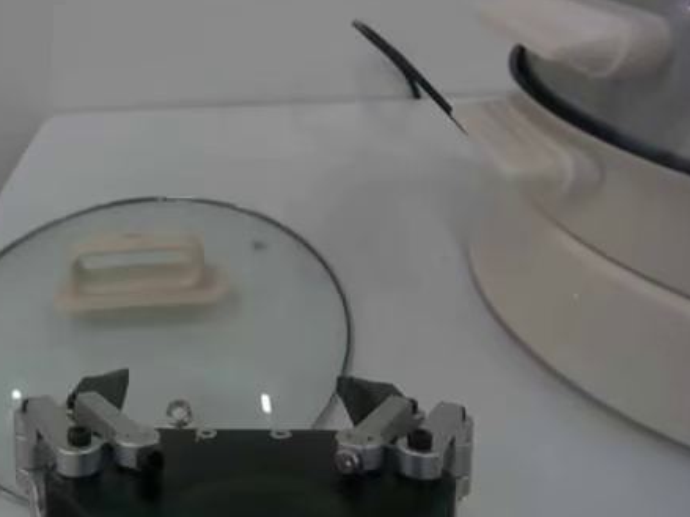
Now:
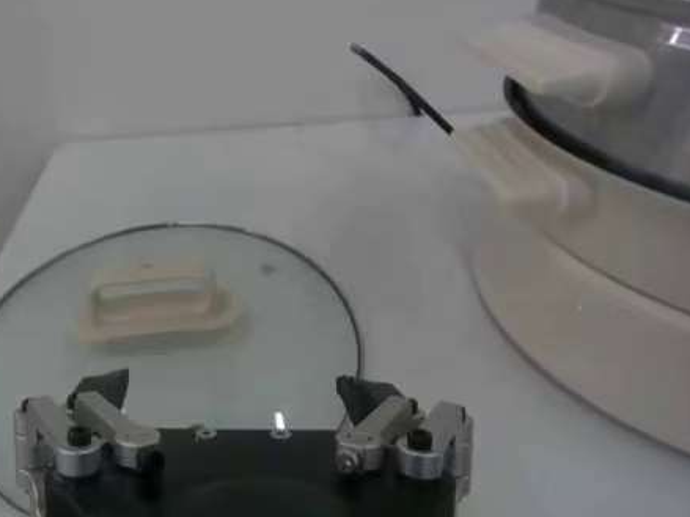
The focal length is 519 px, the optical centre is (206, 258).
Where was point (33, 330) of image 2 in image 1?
[13, 300]
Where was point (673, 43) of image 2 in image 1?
out of view
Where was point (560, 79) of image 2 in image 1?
[573, 45]
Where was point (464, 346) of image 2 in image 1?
[456, 329]
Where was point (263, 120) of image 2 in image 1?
[259, 96]
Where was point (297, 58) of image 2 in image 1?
[296, 33]
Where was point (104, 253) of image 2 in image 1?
[90, 225]
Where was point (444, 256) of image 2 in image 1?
[438, 239]
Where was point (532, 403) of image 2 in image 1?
[523, 388]
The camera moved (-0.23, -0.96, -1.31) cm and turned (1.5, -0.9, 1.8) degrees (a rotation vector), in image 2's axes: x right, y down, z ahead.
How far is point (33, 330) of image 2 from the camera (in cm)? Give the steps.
In image 1: (13, 300)
Lens distortion: small
Corrected for the turn = (13, 300) rotated by (-1.5, 0.9, -1.8) degrees = (23, 319)
Shift in y = 319 - 330 = -11 px
Pixels from centre = 319 - 258 = 61 px
Depth = (focal length × move down - pixels from centre × move ahead) / shift = (519 × (-0.96) - 61 × (-1.31)) / (-11) = (-498.24 - (-79.91)) / (-11) = -418.33 / (-11) = 38.0 cm
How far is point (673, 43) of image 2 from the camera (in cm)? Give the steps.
In image 1: out of view, so can't triangulate
Depth ≈ 21.9 cm
